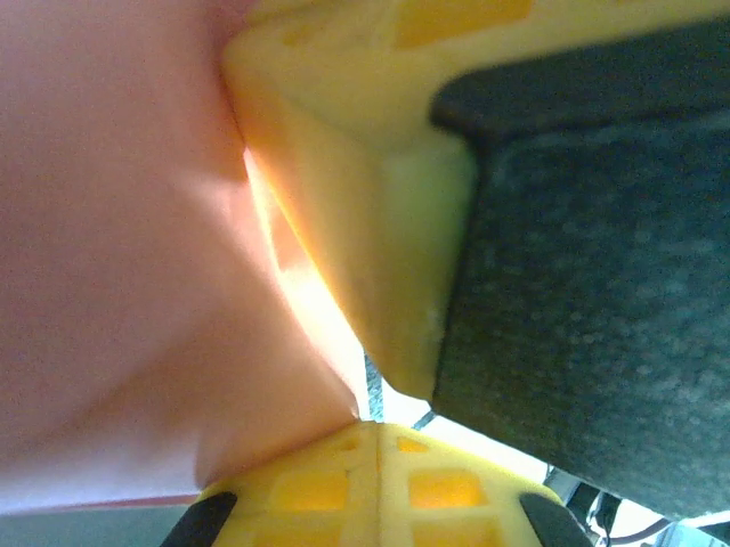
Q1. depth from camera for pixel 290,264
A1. 0.065 meters

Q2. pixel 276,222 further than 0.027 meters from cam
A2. yes

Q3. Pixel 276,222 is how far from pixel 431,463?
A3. 0.045 meters

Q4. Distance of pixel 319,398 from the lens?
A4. 0.078 meters

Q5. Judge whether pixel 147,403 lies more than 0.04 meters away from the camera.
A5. yes

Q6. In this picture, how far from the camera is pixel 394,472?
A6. 0.069 meters

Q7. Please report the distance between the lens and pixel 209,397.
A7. 0.062 meters

